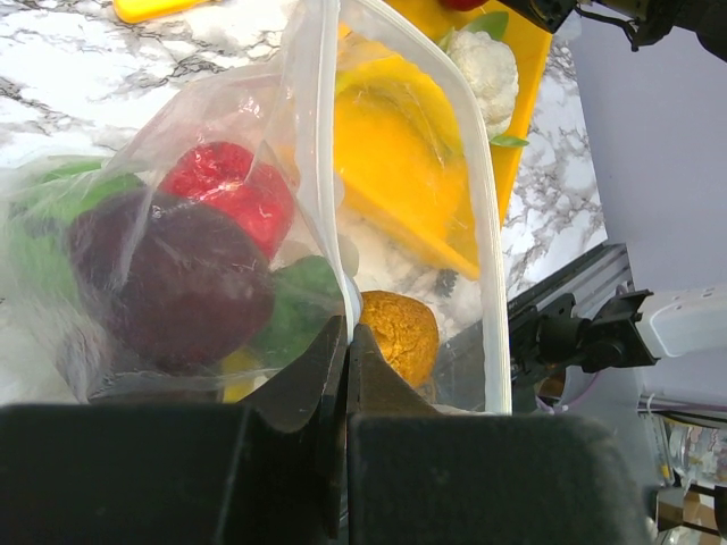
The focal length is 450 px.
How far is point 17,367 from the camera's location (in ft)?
0.87

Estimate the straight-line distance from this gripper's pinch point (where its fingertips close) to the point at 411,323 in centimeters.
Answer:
7.0

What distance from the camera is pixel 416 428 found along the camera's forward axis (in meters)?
0.03

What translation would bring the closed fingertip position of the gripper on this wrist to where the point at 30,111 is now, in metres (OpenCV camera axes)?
(-0.203, -0.122, 0.125)

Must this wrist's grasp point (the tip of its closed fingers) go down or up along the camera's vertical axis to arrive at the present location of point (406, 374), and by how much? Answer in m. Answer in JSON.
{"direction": "down", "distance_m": 0.025}

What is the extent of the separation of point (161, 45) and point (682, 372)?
2.986 ft

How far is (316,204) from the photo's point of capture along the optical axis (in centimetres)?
12.2

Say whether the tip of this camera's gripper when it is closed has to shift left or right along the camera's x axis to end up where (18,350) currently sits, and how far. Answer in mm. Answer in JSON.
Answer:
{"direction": "left", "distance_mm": 204}

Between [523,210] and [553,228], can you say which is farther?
[553,228]

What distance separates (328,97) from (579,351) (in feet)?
1.68

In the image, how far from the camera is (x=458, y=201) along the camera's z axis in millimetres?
509

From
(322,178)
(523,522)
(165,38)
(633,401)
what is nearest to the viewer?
(523,522)

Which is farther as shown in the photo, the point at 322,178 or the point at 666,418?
the point at 666,418

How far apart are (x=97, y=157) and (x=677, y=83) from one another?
0.76m

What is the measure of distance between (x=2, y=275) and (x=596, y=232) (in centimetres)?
77.3

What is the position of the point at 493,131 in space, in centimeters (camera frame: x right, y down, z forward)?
(13.4, -15.5, 46.9)

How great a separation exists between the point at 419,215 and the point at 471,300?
0.13 m

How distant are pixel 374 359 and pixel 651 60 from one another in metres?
0.78

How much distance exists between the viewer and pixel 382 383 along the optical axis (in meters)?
0.09

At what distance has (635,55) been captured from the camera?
0.67m

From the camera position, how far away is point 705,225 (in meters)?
0.68

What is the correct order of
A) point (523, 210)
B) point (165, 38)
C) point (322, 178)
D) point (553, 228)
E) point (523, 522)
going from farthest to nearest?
point (553, 228), point (523, 210), point (165, 38), point (322, 178), point (523, 522)

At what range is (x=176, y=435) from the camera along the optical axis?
0.03 m

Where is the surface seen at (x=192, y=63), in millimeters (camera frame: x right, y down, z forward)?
(-133, -164, 337)

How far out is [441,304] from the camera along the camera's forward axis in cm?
49.7

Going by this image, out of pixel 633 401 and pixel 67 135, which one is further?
pixel 633 401

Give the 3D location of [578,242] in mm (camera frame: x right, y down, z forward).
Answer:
(335, -56, 700)
